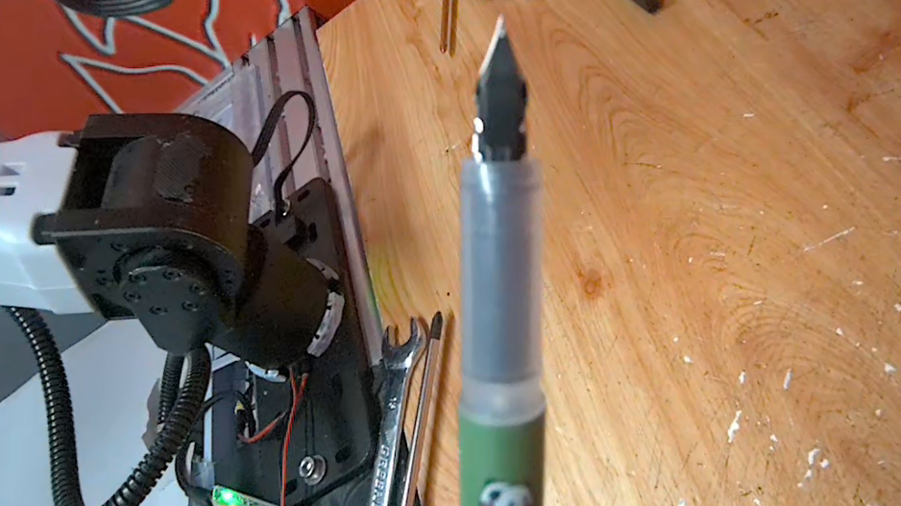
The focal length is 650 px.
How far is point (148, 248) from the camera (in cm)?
26.6
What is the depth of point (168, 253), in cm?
26.8
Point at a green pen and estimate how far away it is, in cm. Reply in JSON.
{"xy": [501, 181], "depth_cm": 7.7}
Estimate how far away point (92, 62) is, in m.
0.57
